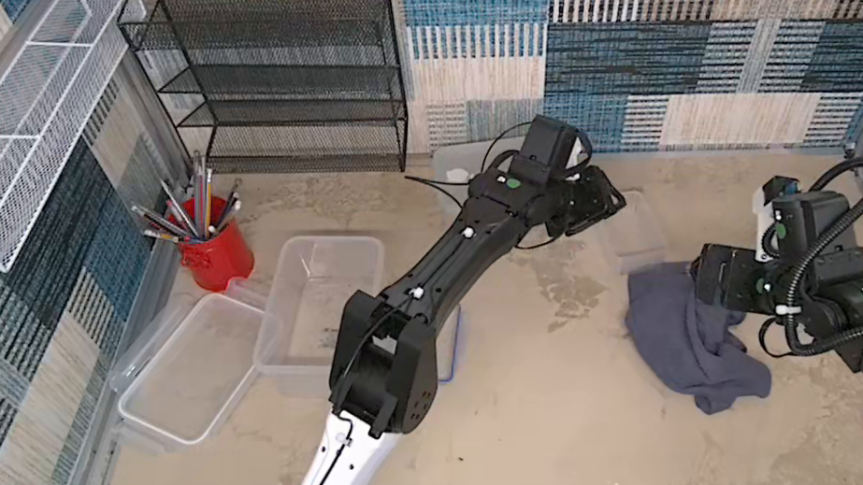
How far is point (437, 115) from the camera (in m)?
1.190
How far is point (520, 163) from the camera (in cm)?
84.2
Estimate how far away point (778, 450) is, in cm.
90.5
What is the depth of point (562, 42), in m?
1.097
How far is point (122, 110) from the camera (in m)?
1.092
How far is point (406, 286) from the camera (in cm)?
69.6
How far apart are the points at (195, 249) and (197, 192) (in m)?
0.093
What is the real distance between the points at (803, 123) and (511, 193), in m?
0.689
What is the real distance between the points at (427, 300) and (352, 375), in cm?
10.7
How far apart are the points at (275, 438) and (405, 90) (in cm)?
55.5
